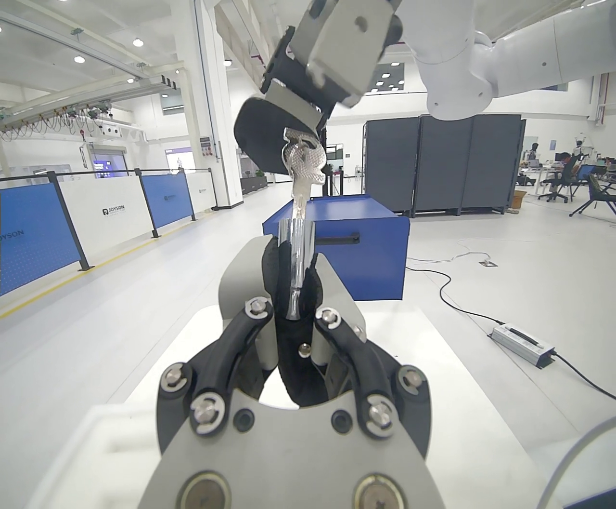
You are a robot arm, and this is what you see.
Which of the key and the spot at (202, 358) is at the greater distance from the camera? The key.
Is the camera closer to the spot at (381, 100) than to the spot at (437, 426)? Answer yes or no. No.
